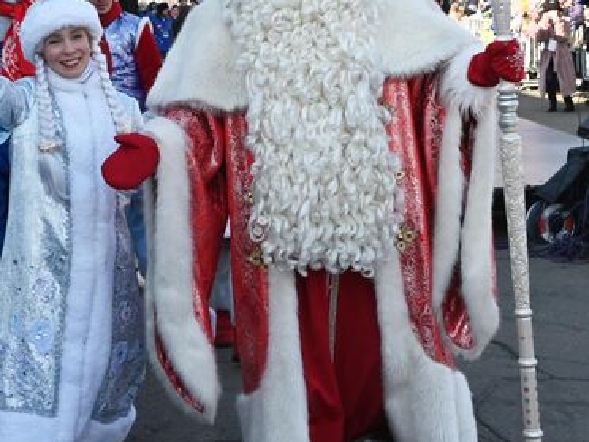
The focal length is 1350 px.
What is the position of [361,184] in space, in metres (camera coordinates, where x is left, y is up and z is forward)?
(-0.18, 0.10, 3.63)

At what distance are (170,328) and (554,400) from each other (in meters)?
2.16

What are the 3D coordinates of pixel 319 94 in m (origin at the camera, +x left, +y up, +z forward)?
(-0.07, 0.34, 3.63)

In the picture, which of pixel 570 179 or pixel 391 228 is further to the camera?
pixel 570 179

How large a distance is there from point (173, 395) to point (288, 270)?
48 centimetres

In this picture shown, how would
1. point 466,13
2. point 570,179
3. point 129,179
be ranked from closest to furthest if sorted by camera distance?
point 129,179
point 570,179
point 466,13

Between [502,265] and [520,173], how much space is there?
174 inches

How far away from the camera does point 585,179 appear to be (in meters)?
8.58

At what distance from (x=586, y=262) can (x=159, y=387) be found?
3.43 metres

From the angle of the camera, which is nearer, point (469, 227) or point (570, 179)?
point (469, 227)

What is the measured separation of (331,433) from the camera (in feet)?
12.3

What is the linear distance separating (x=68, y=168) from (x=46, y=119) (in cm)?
16

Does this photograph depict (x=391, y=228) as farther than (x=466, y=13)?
No

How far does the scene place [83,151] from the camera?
3.85 m

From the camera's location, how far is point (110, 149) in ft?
12.8

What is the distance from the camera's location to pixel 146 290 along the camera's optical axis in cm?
384

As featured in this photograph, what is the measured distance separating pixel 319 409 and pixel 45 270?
0.86 meters

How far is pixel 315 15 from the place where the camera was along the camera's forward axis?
3671 millimetres

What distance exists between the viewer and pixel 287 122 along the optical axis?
362 cm

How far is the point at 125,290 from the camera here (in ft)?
13.0

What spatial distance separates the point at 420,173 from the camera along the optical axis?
12.4ft

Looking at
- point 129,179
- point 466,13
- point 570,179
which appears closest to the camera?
point 129,179

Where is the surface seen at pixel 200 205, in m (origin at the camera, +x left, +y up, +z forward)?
(0.26, 0.04, 3.74)
